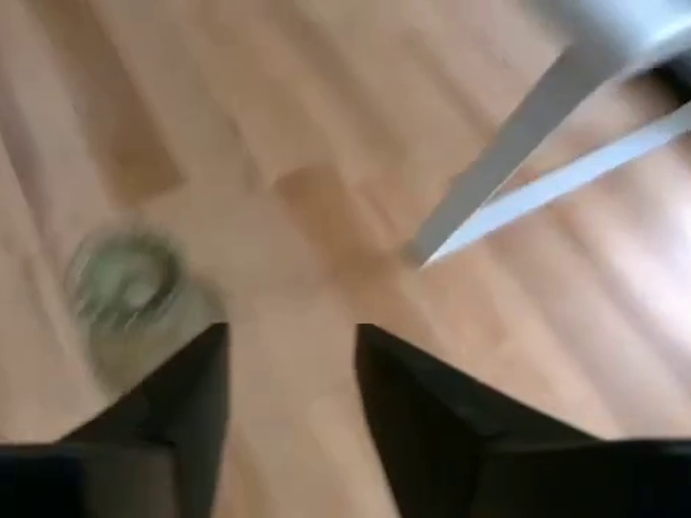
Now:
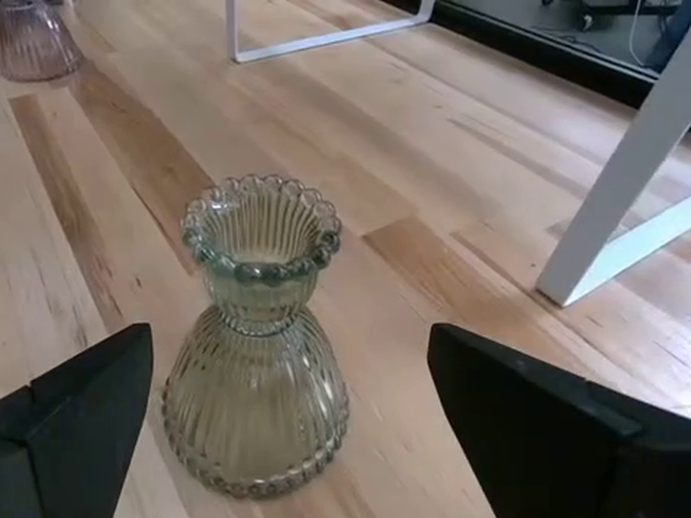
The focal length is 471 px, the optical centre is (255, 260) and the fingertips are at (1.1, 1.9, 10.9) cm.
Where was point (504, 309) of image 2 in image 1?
[377, 262]
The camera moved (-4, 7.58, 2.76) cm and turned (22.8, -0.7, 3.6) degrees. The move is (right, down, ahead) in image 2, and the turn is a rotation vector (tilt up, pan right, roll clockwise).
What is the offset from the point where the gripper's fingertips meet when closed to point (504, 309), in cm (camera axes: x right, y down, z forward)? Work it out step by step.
Match in image 1: (377, 262)
Lens distortion: small
With the camera's turn undone = (377, 262) rotated by (-22.8, 0.7, -3.6) degrees = (400, 452)
Disparity in y = 452 - 309 = 143 px
Pixels from centre = 452 - 260 = 192 px
Depth = (focal length · move down - pixels from centre · move ahead) / disparity = (471 · 7.58 - 192 · 2.76) / 143 = (3570.18 - 529.92) / 143 = 3040.26 / 143 = 21.3 cm
Right of the camera = (x - centre x) · depth / focal length = (504 - 255) · 21.3 / 471 = 11.3 cm
Down from the camera = (y - centre y) · depth / focal length = (309 - 260) · 21.3 / 471 = 2.2 cm
From the fingertips = (right, down, depth) - fingertips = (11.3, 2.2, 21.3) - (1.1, 1.9, 10.9) = (10.2, 0.3, 10.4) cm
Is that point where the fingertips would close? no
